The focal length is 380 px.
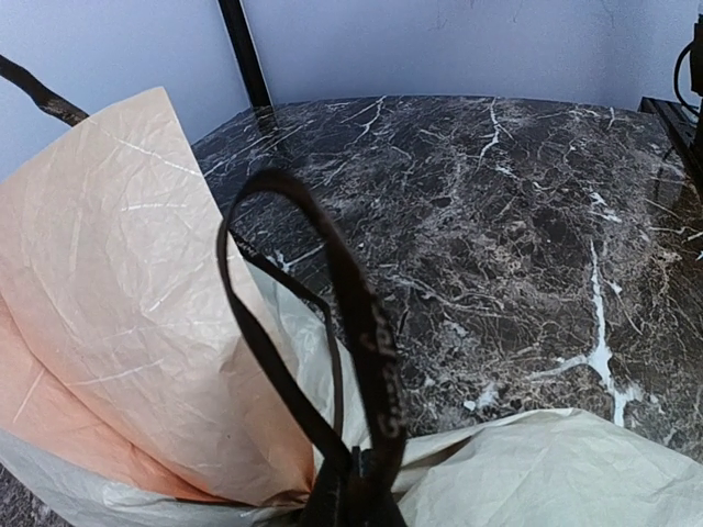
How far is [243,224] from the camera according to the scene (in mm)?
341

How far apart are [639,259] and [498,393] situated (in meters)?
0.147

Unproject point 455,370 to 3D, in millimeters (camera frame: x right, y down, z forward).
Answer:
(58, 54, 184)

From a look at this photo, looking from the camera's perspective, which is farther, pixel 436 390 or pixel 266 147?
pixel 266 147

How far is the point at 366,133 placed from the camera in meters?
0.444

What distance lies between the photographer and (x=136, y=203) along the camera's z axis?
0.365 feet

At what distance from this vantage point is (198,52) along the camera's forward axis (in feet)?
1.962

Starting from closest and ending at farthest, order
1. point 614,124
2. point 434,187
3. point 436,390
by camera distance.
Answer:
point 436,390 < point 434,187 < point 614,124

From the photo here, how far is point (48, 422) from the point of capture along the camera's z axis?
10.4cm

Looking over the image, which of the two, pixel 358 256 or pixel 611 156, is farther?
pixel 611 156

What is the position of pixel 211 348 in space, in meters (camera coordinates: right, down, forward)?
(-0.042, 0.027, 0.114)

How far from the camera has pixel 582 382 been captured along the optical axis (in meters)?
0.156

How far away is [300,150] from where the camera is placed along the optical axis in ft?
1.461

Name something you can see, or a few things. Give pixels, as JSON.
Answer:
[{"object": "ribbon", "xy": [370, 329]}]

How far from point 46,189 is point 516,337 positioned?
230mm

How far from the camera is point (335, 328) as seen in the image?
0.729 ft

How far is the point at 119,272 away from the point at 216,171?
0.379 metres

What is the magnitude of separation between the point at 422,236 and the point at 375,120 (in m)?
0.268
